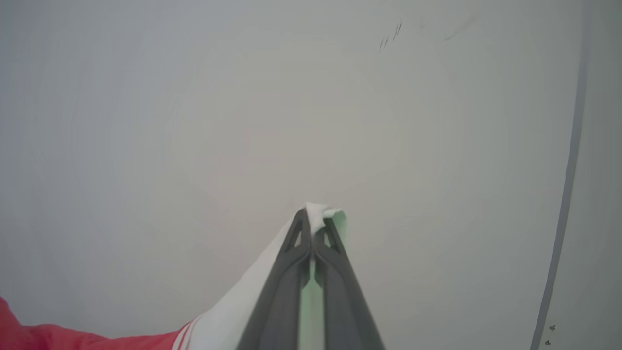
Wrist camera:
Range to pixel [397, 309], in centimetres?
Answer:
43.9 cm
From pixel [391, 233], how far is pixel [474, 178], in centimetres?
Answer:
16.1 cm
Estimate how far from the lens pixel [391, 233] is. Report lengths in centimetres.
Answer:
41.9 cm
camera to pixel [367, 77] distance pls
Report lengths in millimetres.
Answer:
385 mm
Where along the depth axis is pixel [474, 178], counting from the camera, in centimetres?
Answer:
38.6 cm
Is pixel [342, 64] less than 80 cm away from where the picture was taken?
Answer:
yes
